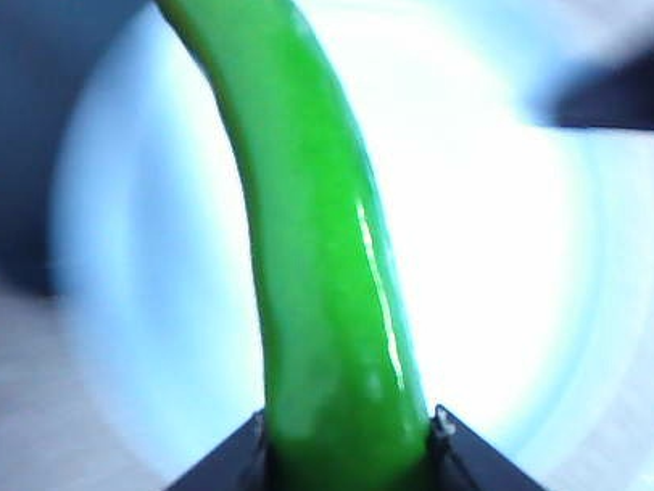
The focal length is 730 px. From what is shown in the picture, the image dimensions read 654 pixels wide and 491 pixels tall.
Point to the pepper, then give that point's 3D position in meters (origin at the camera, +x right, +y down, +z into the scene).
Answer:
[318, 300], at (-0.001, 0.008, 0.113)

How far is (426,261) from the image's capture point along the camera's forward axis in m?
0.37

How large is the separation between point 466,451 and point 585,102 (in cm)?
20.0

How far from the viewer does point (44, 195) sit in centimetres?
33.2

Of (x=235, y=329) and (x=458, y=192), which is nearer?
(x=235, y=329)

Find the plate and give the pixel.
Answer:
(501, 218)

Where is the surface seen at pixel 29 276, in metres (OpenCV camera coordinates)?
(-0.127, 0.013, 0.320)

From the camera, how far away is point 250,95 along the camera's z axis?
0.413 feet

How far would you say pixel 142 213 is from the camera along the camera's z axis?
34.4cm

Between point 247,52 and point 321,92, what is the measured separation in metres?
0.01

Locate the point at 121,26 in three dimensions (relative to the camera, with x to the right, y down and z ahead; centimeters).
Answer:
(-10.1, -10.8, 37.2)

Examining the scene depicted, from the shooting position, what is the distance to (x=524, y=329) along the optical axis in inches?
15.35

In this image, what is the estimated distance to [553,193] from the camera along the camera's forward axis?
1.397 ft

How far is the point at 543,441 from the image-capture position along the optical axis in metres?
0.37

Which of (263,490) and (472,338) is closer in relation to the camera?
(263,490)

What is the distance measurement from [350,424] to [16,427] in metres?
0.24

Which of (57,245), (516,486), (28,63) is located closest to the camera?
(516,486)

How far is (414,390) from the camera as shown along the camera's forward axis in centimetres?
11.4

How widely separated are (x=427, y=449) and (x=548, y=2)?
436mm
